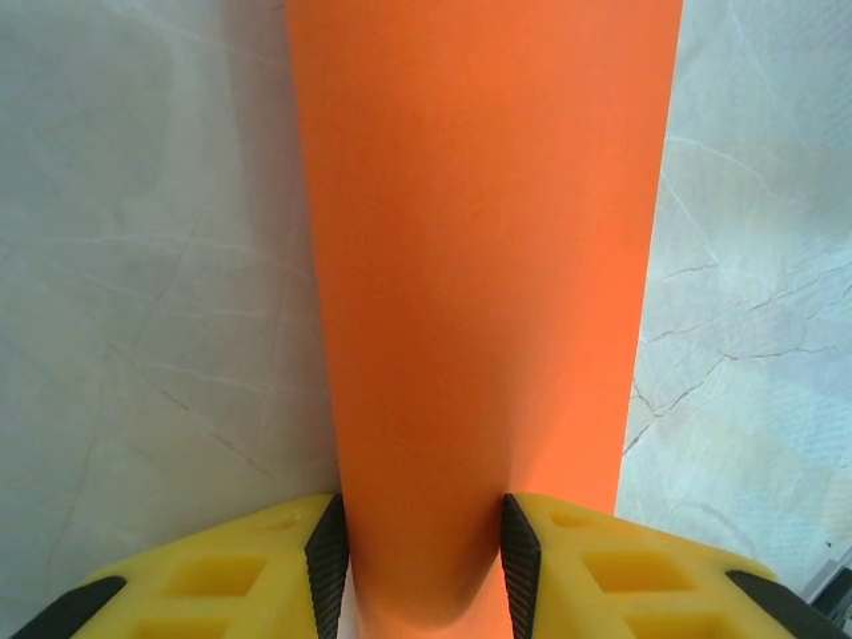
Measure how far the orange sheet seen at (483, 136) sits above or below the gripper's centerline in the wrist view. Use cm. Up by 6.4 centimetres.
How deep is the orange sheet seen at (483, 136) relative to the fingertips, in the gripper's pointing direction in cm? 0.9 centimetres.
